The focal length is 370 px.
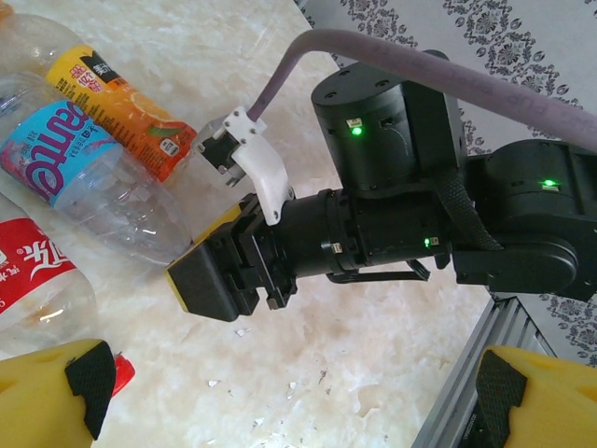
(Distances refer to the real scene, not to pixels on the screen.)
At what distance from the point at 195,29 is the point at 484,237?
1.510 feet

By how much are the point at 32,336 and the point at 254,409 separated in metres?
0.183

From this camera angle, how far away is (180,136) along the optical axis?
0.320 meters

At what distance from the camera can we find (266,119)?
489mm

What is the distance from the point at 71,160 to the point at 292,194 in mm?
157

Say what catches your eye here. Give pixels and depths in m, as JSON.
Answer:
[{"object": "blue label", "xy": [65, 162], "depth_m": 0.251}, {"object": "red-label cola bottle", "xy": [33, 280], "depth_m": 0.216}, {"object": "orange-label bottle", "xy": [122, 112], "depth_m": 0.304}]

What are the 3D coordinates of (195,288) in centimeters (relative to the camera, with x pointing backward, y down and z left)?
(-24.7, 4.2, 6.5)

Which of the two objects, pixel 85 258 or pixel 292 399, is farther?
pixel 292 399

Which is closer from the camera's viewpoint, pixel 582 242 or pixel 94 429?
pixel 94 429

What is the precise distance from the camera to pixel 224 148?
0.229m

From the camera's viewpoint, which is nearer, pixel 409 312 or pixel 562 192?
pixel 562 192

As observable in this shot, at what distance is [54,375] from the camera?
0.073 m

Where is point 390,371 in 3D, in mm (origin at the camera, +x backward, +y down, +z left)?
(-430, 169, -115)

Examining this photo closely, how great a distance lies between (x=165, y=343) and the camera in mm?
303

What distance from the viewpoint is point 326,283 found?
43.0 centimetres

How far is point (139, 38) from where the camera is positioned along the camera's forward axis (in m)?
0.420

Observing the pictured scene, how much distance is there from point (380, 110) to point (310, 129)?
1.223 ft

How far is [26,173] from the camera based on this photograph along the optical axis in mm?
251
